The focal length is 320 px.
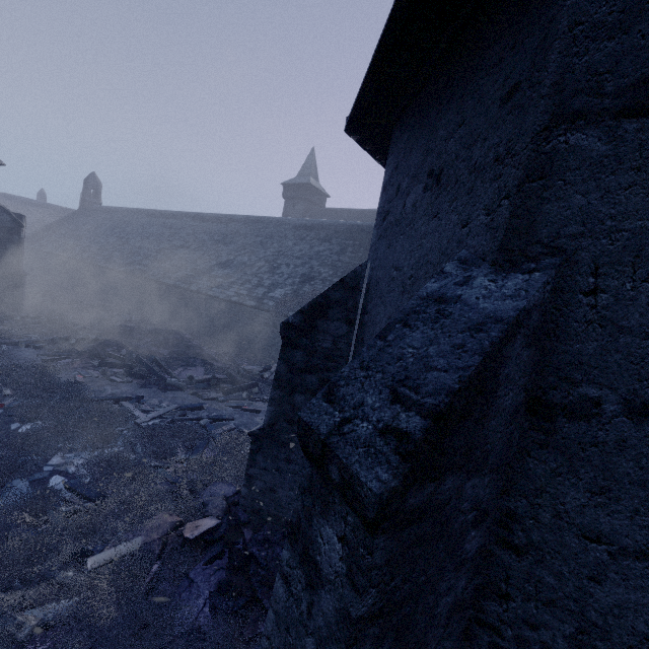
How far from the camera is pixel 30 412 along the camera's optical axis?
27.0ft

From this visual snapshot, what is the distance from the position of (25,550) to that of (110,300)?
1022 inches

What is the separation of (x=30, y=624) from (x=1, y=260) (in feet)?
65.1

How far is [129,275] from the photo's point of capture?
81.3ft

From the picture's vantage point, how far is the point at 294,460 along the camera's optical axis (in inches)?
204

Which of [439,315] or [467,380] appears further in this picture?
[439,315]

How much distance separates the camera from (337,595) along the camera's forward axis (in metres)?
1.44

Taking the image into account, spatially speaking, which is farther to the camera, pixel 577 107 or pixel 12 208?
pixel 12 208

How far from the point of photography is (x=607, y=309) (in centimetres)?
162

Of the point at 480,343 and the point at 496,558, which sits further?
the point at 496,558

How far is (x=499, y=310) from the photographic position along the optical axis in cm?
162

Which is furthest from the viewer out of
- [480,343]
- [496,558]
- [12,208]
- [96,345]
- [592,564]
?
[12,208]

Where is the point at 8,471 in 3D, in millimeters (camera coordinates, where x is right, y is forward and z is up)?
(-6050, 6215, -2806)

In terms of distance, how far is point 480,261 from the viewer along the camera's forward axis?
81.2 inches

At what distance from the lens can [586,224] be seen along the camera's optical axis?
1663 mm

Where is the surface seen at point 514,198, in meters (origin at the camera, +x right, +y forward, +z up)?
(1.08, 1.85, 0.72)

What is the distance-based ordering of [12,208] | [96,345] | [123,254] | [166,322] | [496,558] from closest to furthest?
[496,558]
[96,345]
[166,322]
[123,254]
[12,208]

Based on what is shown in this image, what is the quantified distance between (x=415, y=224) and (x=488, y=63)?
52.1 inches

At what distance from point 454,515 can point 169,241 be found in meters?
30.0

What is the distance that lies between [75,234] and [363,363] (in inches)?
1690

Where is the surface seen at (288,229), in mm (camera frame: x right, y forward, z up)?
(-2597, 23406, 6839)

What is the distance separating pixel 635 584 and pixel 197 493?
6683mm

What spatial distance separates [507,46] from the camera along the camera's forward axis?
217 centimetres
